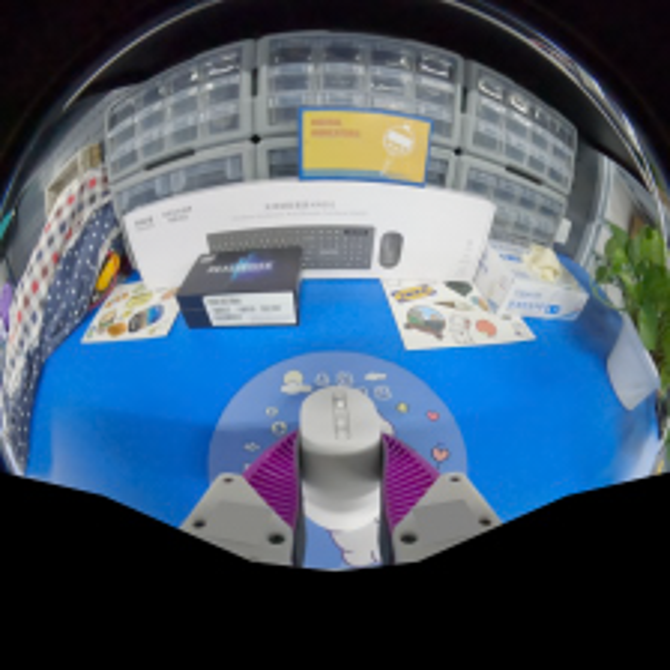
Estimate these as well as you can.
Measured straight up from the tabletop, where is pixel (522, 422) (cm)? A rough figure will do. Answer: 0
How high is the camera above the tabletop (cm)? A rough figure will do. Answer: 21
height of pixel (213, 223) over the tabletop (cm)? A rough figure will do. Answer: 10
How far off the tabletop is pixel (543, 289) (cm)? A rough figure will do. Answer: 6
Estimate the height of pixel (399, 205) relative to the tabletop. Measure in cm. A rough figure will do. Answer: 11
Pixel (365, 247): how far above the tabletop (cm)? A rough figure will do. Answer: 5
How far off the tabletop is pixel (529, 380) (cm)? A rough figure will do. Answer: 0
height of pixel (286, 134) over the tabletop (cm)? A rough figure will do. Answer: 20
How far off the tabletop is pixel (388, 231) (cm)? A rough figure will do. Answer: 8
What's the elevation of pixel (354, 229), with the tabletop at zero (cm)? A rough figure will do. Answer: 8
